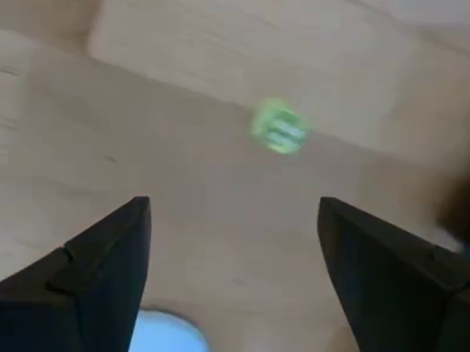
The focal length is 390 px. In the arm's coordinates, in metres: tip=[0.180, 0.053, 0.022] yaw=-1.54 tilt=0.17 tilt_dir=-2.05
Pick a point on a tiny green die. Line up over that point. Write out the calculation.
Tiny green die: pixel (278, 127)
Spot straight below the gripper: (213, 148)
Offset right in the picture ~ 0.025 m
Offset up in the picture ~ 0.007 m
Picture right, in the arm's axes = (cos(yaw), sin(yaw)) = (cos(-1.54), sin(-1.54)) = (0.031, -1.000)
Picture up, in the arm's axes = (-sin(yaw), cos(yaw)) = (1.000, 0.031)
Move = offset right * picture right + offset up * picture up = 0.025 * (0.031, -1.000) + 0.007 * (1.000, 0.031) = (0.008, -0.025) m
Target = tip + move = (0.180, 0.053) + (0.008, -0.025) = (0.188, 0.028) m
Length of the move = sqrt(0.008**2 + (-0.025)**2) = 0.026 m
Already lined up (within 0.02 m)? 0.026 >= 0.02, so no
